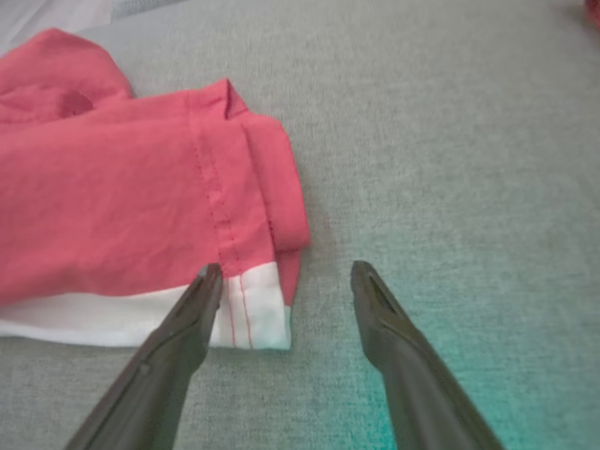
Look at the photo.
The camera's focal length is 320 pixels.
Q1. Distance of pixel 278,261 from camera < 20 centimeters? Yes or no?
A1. yes

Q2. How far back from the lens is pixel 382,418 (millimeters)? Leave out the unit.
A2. 92

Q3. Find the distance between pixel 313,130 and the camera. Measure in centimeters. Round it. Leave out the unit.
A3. 15

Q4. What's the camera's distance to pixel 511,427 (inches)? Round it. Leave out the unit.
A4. 3

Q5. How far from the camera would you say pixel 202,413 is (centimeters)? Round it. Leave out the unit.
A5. 10

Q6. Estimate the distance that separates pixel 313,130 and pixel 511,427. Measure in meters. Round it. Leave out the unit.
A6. 0.13

